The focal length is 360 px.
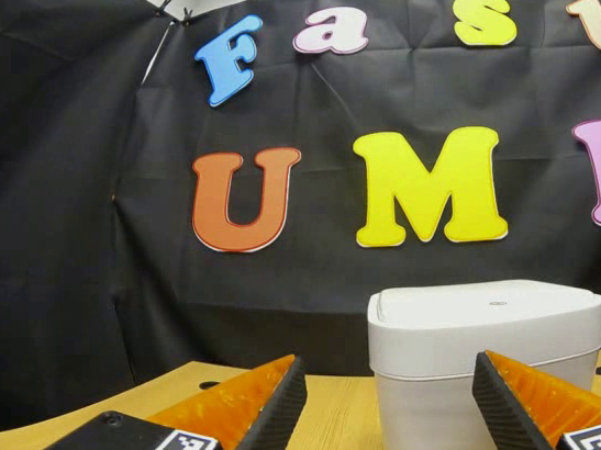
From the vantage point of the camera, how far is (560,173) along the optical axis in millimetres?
624

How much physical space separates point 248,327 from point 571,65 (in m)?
1.13

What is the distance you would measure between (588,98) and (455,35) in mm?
409

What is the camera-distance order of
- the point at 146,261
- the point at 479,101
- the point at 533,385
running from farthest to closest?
the point at 146,261, the point at 479,101, the point at 533,385

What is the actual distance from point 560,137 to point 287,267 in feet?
2.42

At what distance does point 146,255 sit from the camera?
0.89 meters

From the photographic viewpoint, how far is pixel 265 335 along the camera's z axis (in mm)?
800

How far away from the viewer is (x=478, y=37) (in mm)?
732

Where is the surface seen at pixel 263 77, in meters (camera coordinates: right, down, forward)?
(-0.128, -0.468, 0.921)

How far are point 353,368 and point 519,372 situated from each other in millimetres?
697

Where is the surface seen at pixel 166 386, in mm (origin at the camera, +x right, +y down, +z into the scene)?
(-310, 381, 639)

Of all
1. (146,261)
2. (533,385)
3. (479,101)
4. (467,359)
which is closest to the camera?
(533,385)

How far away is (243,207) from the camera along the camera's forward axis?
2.891 feet

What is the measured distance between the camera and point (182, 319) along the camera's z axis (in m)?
0.87

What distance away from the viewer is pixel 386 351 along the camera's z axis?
21.0 centimetres

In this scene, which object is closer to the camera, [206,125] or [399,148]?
[399,148]

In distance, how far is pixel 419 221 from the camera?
0.74m

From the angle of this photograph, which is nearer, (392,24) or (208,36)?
(392,24)

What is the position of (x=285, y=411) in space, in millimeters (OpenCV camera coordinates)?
(-11, 80, 118)

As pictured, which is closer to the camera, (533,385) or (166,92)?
(533,385)

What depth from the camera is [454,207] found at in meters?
0.72

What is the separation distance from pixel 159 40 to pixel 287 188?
808 mm

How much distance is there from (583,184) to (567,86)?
0.30 meters
